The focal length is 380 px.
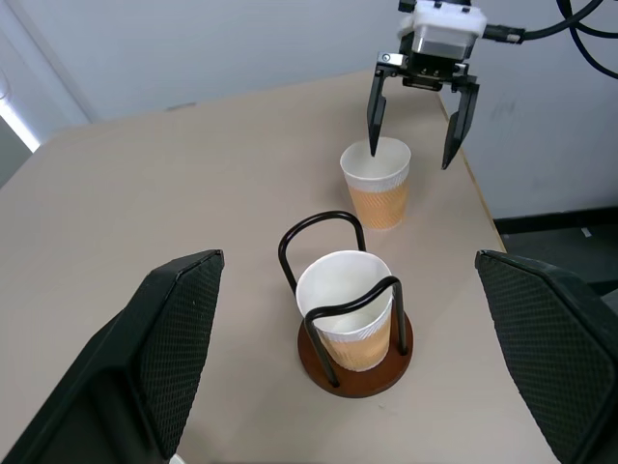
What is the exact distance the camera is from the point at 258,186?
20.44 inches

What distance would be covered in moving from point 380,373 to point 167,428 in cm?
27.2

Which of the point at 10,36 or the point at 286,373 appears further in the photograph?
the point at 10,36

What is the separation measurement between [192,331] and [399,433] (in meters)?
0.268

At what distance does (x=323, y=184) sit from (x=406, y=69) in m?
0.193

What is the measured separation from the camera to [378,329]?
0.864 feet

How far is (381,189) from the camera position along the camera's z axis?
1.239 feet

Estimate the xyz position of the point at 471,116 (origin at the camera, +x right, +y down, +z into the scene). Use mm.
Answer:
(140, -102, 329)

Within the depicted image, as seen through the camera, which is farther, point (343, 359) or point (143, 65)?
point (143, 65)

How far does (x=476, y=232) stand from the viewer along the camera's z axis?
15.88 inches

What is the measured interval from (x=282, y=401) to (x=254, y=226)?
21.4 centimetres

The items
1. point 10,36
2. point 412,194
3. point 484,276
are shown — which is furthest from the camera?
point 10,36

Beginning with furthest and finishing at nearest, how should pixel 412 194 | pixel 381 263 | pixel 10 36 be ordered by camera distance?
1. pixel 10 36
2. pixel 412 194
3. pixel 381 263

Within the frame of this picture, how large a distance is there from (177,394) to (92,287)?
0.458 meters

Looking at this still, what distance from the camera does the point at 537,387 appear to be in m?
0.078

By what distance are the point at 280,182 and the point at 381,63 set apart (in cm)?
22.2

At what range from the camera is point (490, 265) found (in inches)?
3.83

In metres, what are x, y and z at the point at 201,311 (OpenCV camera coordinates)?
(-0.025, 0.018, 0.087)

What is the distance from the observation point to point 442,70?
12.41 inches

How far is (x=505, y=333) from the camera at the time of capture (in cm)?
9.2

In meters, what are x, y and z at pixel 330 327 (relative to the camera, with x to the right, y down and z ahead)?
(0.015, 0.067, 0.274)

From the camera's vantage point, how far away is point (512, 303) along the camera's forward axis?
0.287ft
